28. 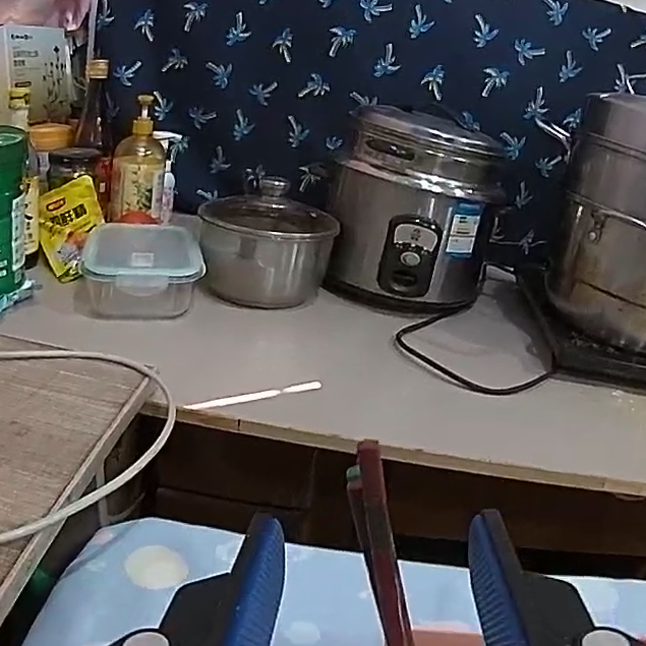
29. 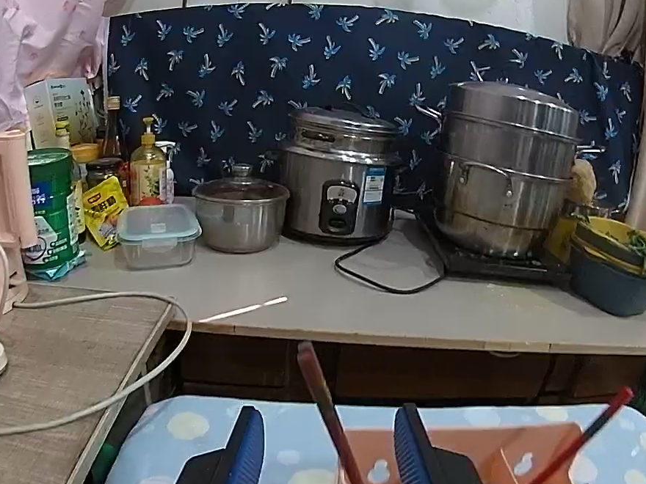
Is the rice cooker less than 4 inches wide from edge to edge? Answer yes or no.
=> no
